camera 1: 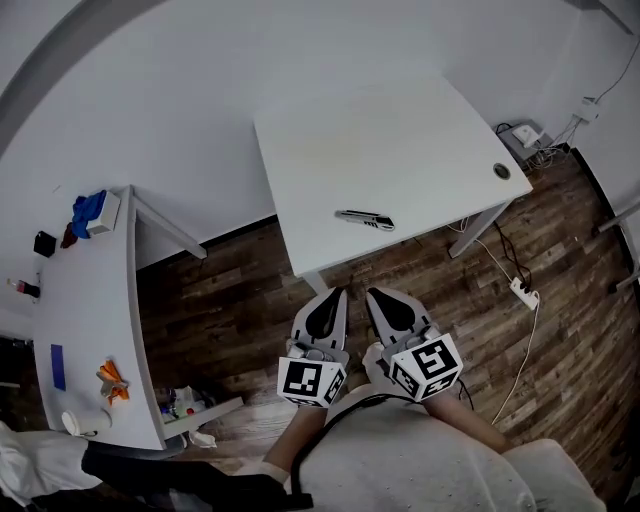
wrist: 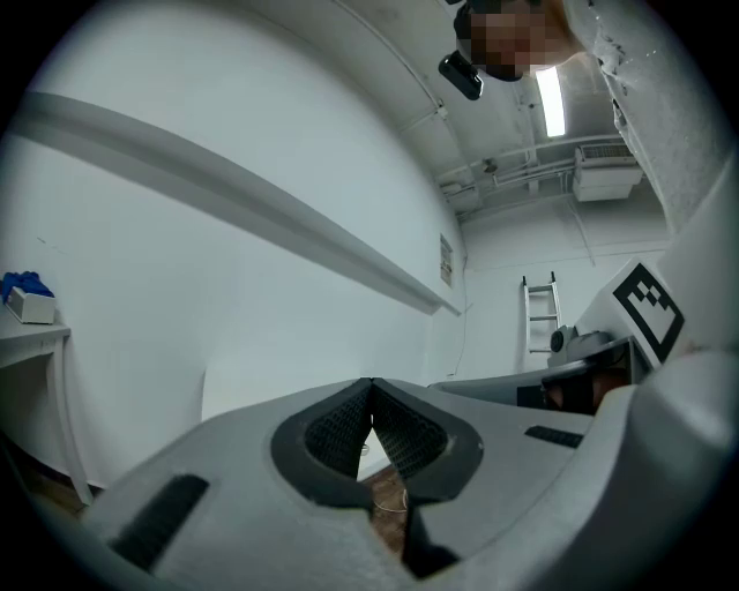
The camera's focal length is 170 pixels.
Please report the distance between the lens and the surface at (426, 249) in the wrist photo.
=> 1.51 metres.
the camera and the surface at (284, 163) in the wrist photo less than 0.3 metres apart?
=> No
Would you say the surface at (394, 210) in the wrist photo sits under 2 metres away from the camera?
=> Yes
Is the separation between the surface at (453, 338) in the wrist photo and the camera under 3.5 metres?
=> Yes
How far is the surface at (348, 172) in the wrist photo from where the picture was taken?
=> Its depth is about 0.87 metres.
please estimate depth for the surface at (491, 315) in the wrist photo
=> 1.99 metres from the camera.
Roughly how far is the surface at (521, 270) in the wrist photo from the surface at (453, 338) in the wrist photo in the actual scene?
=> Estimated: 1.31 metres.
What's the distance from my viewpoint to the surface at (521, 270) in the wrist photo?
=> The camera is 1.89 metres from the surface at (521, 270) in the wrist photo.
